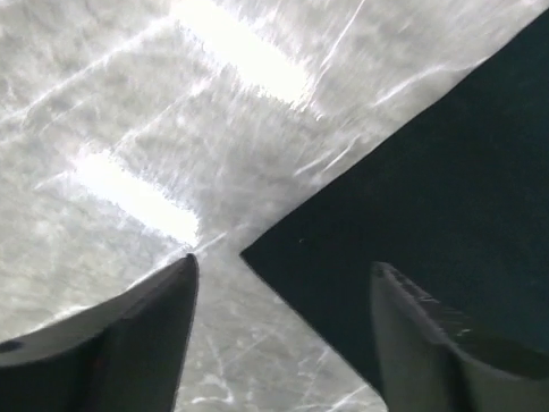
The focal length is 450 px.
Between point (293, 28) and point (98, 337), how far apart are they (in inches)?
7.46

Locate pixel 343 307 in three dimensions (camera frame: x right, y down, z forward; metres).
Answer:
(0.041, 0.059, 0.258)

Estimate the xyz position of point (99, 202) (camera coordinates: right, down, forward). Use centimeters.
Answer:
(-9.2, -0.2, 23.9)

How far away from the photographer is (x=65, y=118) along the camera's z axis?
0.758 feet

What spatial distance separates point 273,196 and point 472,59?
0.431ft

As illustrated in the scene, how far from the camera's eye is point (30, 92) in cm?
22.8

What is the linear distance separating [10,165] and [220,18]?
0.130m

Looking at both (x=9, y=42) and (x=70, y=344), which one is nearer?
(x=70, y=344)

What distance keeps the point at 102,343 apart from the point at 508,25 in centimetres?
25.1

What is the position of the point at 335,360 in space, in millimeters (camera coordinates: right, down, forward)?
(37, 93, 264)

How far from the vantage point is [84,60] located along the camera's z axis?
0.226 metres

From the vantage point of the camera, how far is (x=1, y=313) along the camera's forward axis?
0.248 metres

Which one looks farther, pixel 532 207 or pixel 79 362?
pixel 532 207

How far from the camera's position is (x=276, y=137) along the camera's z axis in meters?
0.238

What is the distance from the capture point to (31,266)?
0.244 m

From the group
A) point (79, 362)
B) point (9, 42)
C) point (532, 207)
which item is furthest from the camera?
point (532, 207)

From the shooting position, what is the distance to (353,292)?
0.257 m

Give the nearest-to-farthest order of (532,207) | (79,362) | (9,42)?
(79,362) < (9,42) < (532,207)

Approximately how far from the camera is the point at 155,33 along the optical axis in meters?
0.226

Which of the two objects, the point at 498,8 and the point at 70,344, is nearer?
the point at 70,344

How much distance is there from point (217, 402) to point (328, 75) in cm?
19.9

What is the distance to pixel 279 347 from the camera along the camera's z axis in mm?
261

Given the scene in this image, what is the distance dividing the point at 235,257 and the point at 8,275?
0.398 feet
